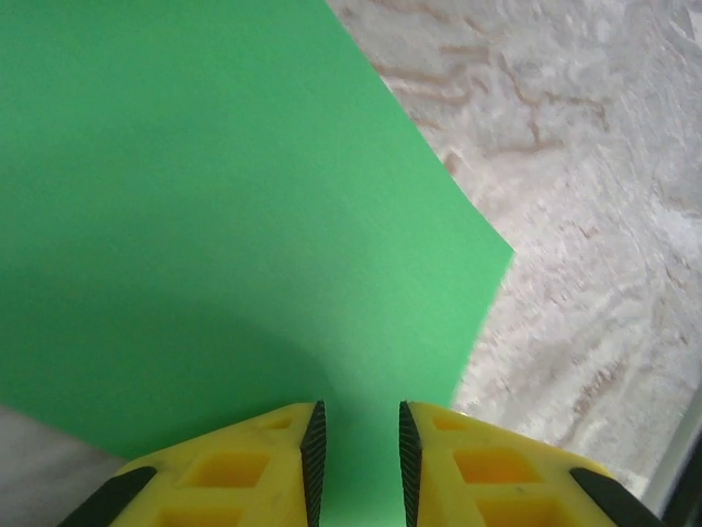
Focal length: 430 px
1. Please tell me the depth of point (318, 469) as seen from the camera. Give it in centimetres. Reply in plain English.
The camera is separated from point (318, 469) by 8.3 cm.
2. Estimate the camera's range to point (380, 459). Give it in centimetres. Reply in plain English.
The depth of point (380, 459) is 10.9 cm.
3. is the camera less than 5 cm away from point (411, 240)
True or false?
False.
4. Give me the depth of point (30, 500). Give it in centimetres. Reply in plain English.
Point (30, 500) is at a depth of 6.6 cm.
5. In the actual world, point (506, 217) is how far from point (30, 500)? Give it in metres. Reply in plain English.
Measured point to point, point (506, 217) and point (30, 500) are 0.131 m apart.
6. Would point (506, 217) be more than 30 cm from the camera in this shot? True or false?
False.
